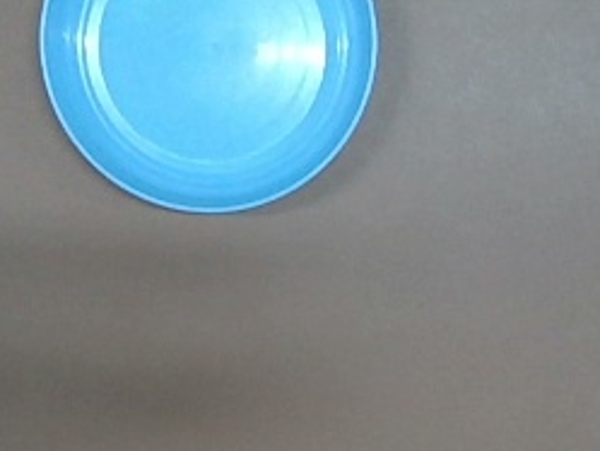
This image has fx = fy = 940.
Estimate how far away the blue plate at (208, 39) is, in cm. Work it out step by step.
True size ≈ 19.9 cm
Edges: (39, 42), (379, 42)
Size in the image = 379 − 39 = 340 px
Depth = focal length × true size / size in the image = 940 × 19.9 / 340 = 55.0 cm
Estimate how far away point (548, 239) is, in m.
0.575
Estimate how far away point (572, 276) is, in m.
0.578
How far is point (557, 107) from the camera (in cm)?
56.4
